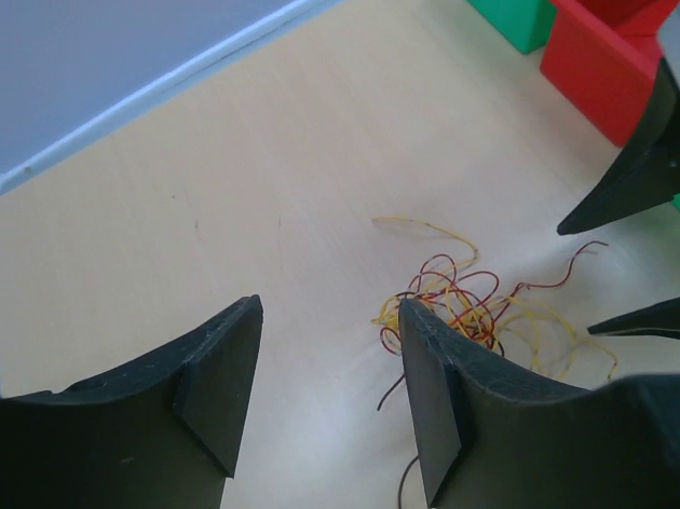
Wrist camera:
- Camera distance of the surface at (118, 224)?
A: 213 mm
B: 60 mm
C: 113 mm
D: 403 mm
- D
- How far is the surface at (275, 135) to the surface at (307, 353)?
A: 207 mm
B: 118 mm
C: 363 mm
- A
- Tell me if the surface at (307, 353) is beyond 570 mm from the camera.
A: Yes
B: No
- B
- the depth at the surface at (439, 249)?
A: 632 mm
B: 334 mm
C: 177 mm
- B
- The surface at (275, 135) is it farther from camera than the surface at (367, 377)?
A: Yes
B: No
- A
- What's the camera's distance to the surface at (381, 174)?
A: 620 mm
B: 367 mm
- B
- Calculate the distance from the surface at (381, 174) to the surface at (500, 84).
A: 135 mm
B: 66 mm
C: 278 mm
- A
